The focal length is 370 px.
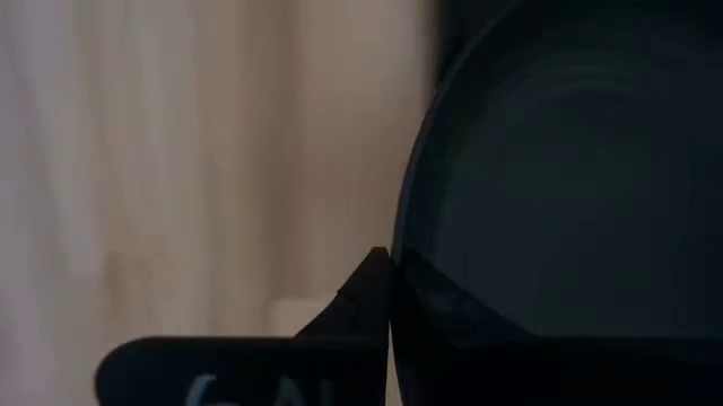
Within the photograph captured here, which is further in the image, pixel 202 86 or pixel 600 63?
pixel 202 86

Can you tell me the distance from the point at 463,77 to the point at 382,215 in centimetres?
9.8

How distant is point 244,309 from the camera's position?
208mm

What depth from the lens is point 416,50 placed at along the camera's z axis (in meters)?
0.19

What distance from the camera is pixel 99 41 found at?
0.18 meters

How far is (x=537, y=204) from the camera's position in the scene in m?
0.13

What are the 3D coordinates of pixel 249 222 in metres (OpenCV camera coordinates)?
(-0.063, 0.008, 0.199)

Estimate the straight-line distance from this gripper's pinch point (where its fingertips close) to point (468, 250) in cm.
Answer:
2.8

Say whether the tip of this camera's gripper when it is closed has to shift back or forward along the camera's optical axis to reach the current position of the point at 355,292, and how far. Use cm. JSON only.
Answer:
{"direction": "back", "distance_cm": 3.4}

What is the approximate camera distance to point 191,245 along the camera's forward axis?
20.0 cm

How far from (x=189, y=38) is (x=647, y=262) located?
0.22 m

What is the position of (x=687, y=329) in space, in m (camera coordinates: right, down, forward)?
(0.124, 0.047, 0.139)

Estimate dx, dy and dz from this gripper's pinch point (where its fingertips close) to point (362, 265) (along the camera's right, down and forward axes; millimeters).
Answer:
(-11, -4, -18)

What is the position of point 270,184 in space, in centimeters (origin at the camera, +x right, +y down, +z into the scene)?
(-5.0, -1.2, 19.5)

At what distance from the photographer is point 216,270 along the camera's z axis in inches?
8.00

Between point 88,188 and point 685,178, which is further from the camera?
point 88,188

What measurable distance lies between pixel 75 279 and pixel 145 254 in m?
0.04

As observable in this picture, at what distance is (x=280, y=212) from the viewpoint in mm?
199

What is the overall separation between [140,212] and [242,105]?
80mm

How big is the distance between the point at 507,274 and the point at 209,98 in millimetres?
162

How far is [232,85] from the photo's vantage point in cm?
18.5

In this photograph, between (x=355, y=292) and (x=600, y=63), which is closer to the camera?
(x=355, y=292)

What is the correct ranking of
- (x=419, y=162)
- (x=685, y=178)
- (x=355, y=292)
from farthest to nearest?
(x=685, y=178), (x=419, y=162), (x=355, y=292)

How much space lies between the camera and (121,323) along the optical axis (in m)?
0.21

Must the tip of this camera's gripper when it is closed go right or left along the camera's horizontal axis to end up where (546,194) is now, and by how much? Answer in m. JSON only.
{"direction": "right", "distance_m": 0.054}

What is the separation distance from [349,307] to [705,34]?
16.9 centimetres

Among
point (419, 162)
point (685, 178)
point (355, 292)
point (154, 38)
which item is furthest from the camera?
point (154, 38)
